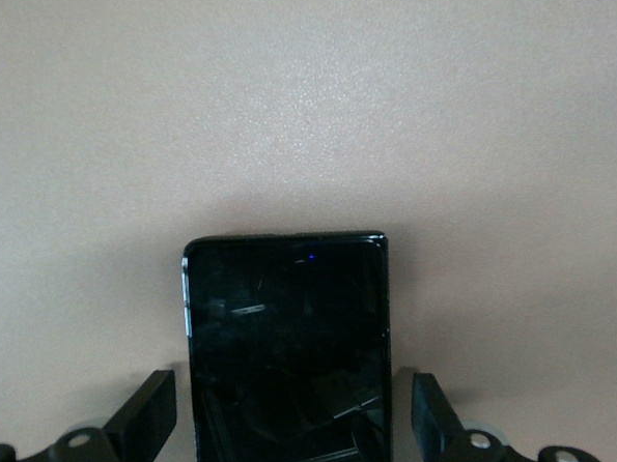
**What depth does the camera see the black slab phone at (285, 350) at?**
Around 13.5 cm

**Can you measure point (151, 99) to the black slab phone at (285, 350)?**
Around 9.9 cm

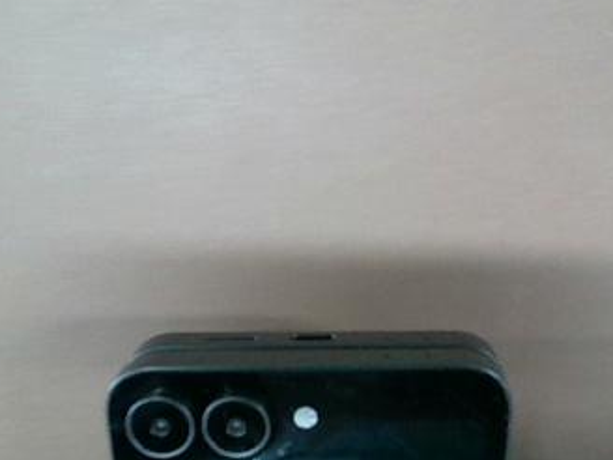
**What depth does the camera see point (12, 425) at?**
Around 17.9 cm

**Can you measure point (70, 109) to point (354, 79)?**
Around 6.6 cm

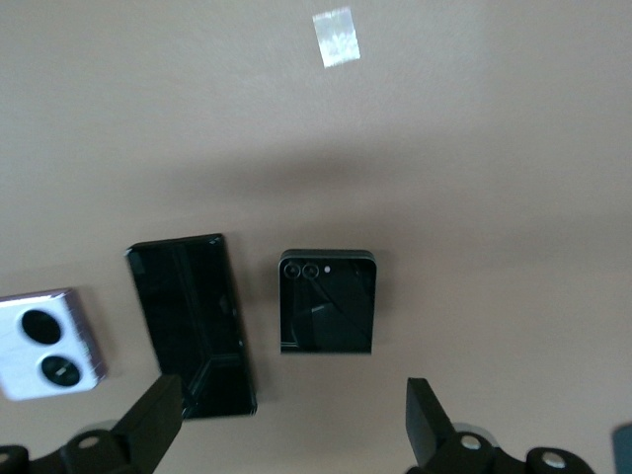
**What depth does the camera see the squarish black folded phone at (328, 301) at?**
Around 28.2 cm

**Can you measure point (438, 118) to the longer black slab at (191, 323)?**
Around 23.4 cm

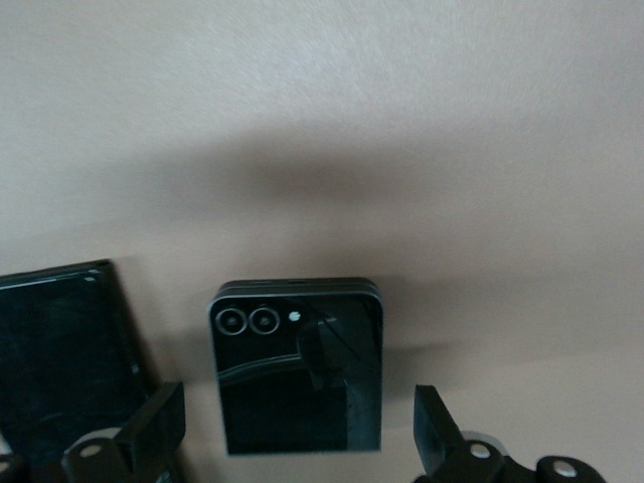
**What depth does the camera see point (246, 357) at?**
Around 16.2 cm

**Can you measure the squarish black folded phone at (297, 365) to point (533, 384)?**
Around 11.6 cm

